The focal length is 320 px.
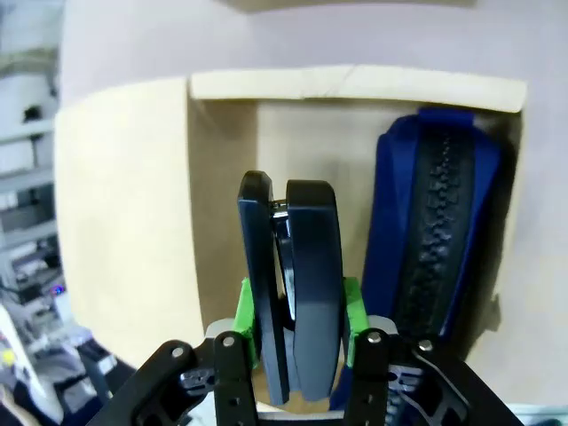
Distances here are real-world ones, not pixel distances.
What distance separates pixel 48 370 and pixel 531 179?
2628mm

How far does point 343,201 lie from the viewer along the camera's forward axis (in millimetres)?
237

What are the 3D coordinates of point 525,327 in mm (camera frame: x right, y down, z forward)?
(199, 88, 201)

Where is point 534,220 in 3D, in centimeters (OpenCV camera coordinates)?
(18.2, 0.0, 18.4)

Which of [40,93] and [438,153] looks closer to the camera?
[438,153]

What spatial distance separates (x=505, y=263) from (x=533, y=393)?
0.678ft

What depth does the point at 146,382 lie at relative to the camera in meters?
0.087

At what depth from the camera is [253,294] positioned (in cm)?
12.4

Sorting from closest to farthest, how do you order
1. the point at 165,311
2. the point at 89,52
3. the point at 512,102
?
the point at 512,102, the point at 165,311, the point at 89,52

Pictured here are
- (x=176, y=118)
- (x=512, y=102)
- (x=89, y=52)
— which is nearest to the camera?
(x=512, y=102)

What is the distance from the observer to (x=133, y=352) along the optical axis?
26.7cm

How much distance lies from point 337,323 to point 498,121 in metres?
0.150

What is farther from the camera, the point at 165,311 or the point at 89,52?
the point at 89,52

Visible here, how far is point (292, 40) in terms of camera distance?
22.5 cm

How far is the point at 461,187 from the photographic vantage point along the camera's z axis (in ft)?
0.425

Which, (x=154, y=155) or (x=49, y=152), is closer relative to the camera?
(x=154, y=155)

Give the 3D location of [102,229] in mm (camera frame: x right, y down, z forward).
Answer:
(-152, 8, 242)

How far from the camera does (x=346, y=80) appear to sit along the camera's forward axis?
0.142 metres

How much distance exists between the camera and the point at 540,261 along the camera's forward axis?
18.7cm

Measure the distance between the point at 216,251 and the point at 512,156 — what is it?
0.643 feet

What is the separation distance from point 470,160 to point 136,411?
0.538 feet

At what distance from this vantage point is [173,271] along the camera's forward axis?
216 millimetres

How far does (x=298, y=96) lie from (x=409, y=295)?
0.113 m
